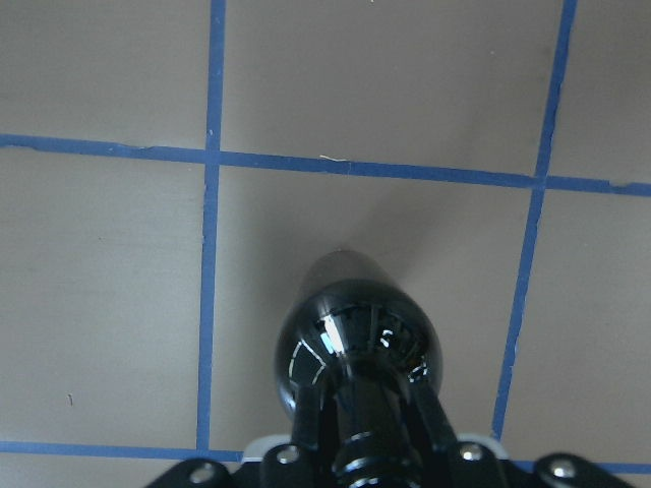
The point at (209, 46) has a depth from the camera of 32.1 cm.
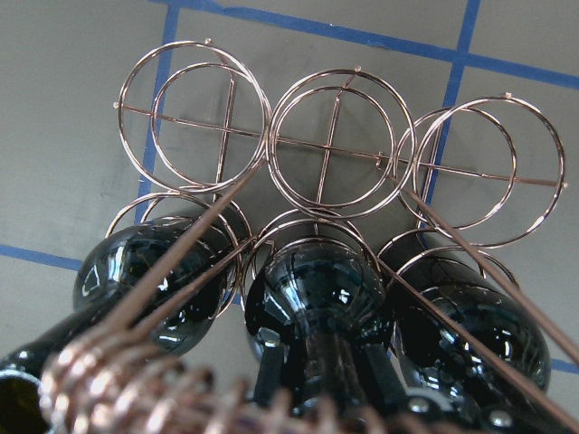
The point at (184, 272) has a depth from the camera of 20.3 cm.
